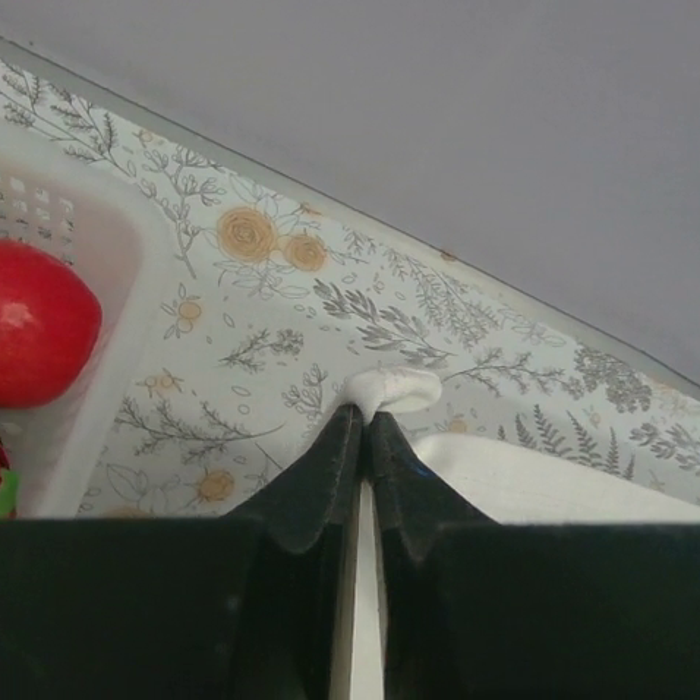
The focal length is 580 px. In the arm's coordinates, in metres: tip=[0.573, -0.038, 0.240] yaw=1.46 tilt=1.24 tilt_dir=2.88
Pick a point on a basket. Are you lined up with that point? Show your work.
Basket: at (65, 208)
Where the gripper would land if lowered vertically: (224, 493)
Offset right in the picture ≈ -0.096 m
Offset up in the picture ≈ 0.112 m
Picture right, in the arm's axes = (cos(yaw), sin(yaw)) = (cos(1.46), sin(1.46)) = (0.111, 0.994)
Picture up, in the arm's axes = (-sin(yaw), cos(yaw)) = (-0.994, 0.111)
Move = offset right * picture right + offset up * picture up = -0.096 * (0.111, 0.994) + 0.112 * (-0.994, 0.111) = (-0.122, -0.083) m
Target = tip + move = (0.573, -0.038) + (-0.122, -0.083) = (0.451, -0.121) m
Distance to move = sqrt((-0.122)^2 + (-0.083)^2) = 0.148 m
Lined up (within 0.02 m)? 0.148 >= 0.02, so no
